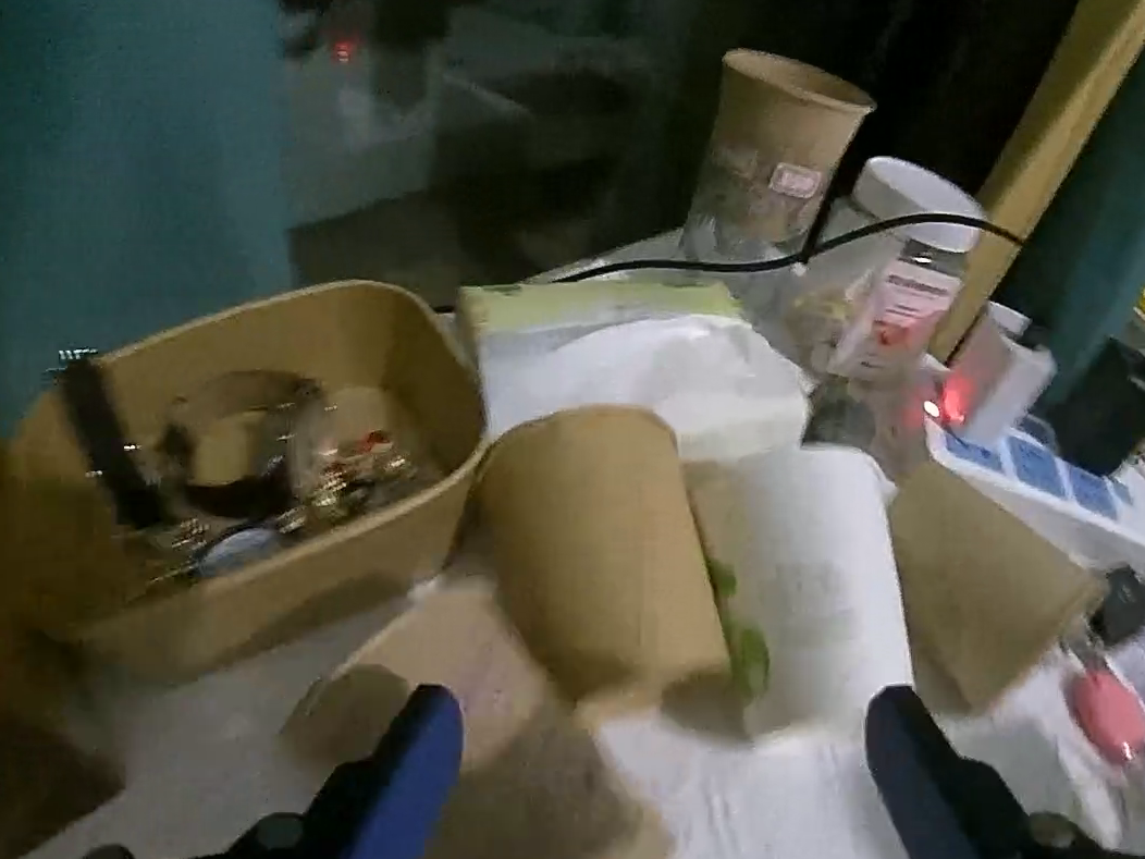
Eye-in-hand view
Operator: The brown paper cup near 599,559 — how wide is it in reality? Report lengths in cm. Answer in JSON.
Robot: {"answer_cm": 6.4}
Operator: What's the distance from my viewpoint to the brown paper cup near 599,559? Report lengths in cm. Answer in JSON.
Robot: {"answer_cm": 19.5}
